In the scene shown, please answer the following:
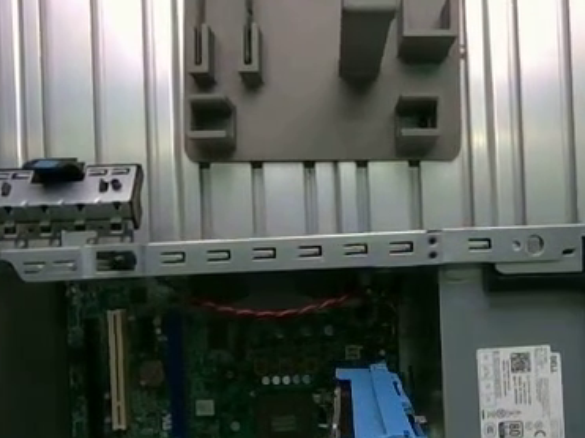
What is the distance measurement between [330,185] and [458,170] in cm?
9.8

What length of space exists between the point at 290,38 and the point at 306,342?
22.7cm

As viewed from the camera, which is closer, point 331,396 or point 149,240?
point 331,396

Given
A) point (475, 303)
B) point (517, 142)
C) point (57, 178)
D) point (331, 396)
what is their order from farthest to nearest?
point (517, 142) > point (331, 396) > point (57, 178) > point (475, 303)

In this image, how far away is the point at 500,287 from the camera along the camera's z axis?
12.08 inches

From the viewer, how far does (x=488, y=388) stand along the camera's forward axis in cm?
30.4

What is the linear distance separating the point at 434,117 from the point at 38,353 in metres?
0.309

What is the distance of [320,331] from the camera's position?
45.0 centimetres

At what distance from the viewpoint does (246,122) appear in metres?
0.479

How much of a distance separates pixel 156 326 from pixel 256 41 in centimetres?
21.7

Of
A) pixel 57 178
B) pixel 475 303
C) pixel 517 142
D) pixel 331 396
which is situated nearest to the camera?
pixel 475 303

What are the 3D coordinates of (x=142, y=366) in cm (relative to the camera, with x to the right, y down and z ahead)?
(-10.8, 10.7, 45.3)

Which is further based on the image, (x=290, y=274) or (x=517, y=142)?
(x=517, y=142)

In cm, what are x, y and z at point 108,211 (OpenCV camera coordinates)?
(-10.1, -0.3, 35.4)

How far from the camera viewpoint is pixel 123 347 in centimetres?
45.2

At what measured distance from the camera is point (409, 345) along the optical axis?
1.448ft

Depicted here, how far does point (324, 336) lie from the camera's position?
0.450 m

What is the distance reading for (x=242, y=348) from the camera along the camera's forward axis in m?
0.455

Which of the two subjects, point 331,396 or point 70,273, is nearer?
point 70,273

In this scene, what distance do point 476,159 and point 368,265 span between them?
8.38 inches

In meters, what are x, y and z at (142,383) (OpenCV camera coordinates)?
(-0.108, 0.120, 0.453)

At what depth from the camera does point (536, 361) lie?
0.303 m

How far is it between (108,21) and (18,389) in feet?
0.936
